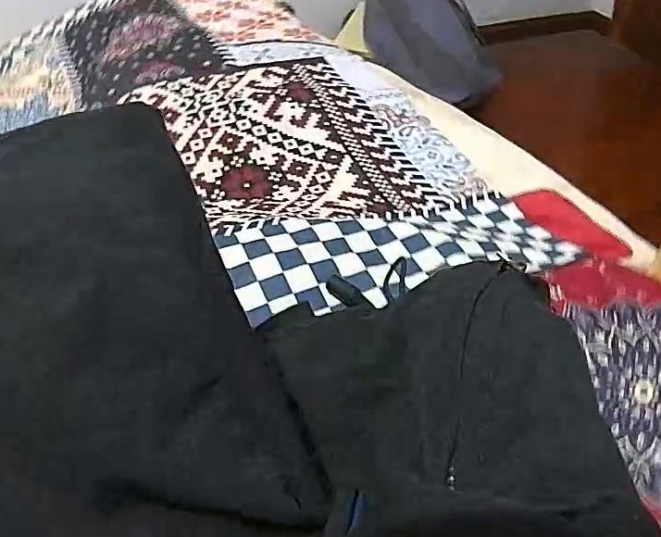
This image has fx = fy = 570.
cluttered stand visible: no
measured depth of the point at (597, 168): 122.9 cm
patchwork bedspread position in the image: (287, 133)
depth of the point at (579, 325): 27.2 cm
